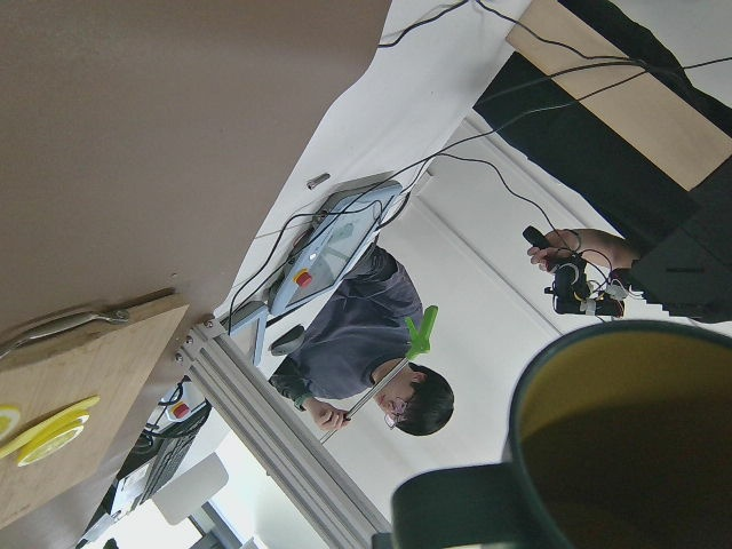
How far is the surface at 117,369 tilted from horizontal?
0°
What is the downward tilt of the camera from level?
13°
